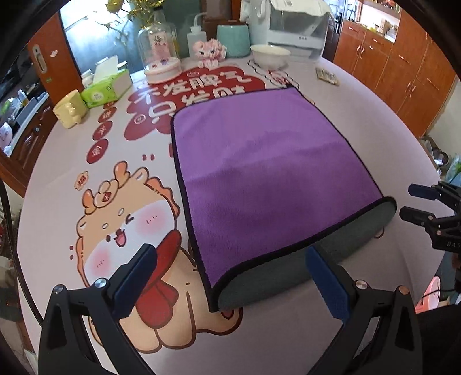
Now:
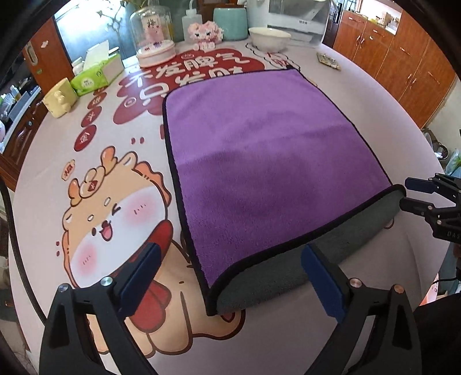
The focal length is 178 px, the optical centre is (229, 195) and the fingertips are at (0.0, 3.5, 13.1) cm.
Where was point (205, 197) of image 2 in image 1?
[209, 210]
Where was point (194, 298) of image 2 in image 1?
[199, 297]
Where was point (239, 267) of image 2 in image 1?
[238, 270]
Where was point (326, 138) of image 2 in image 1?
[321, 155]
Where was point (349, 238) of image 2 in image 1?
[338, 248]
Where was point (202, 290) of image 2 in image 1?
[205, 290]
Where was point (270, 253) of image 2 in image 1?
[265, 258]
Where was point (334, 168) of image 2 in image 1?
[326, 183]
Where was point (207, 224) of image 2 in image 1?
[211, 233]
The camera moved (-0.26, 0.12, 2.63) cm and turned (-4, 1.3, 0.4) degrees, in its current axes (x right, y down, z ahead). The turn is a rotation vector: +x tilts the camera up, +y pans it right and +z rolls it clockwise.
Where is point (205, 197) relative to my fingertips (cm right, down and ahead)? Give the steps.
Same point in image 1: (209, 210)
Lens distortion: small
Corrected for the turn = (209, 210) rotated by (4, -1.3, -0.4) degrees = (205, 198)
Parallax in y = 198 - 197 = 1 px, too small to triangulate
Depth ~ 17.6 cm
Right of the camera = (x - centre x) * depth / focal length = (205 - 229) * 17.6 / 178 = -2.4 cm
Down from the camera = (y - centre y) * depth / focal length = (197 - 195) * 17.6 / 178 = 0.2 cm
From the fingertips = (right, down, depth) - fingertips = (-2.4, 0.2, 17.6) - (0.0, 3.5, 13.1) = (-2.4, -3.3, 4.5) cm
Between the fingers? no
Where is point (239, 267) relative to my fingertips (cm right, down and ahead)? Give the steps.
Same point in image 1: (238, 270)
Lens distortion: small
Corrected for the turn = (238, 270) rotated by (4, -1.3, -0.4) degrees = (234, 256)
Parallax in y = 256 - 267 = -11 px
Pixels from centre = 256 - 195 = 61 px
Depth = (focal length * move down - pixels from centre * move ahead) / parallax = (178 * 0.12 - 61 * 2.63) / (-11) = (21.36 - 160.43) / (-11) = -139.07 / (-11) = 12.6 cm
Right of the camera ~ 0.8 cm
Down from the camera ~ 5.5 cm
From the fingertips = (right, down, depth) - fingertips = (0.8, 5.5, 12.6) - (0.0, 3.5, 13.1) = (0.8, 2.0, -0.5) cm
Between the fingers? maybe
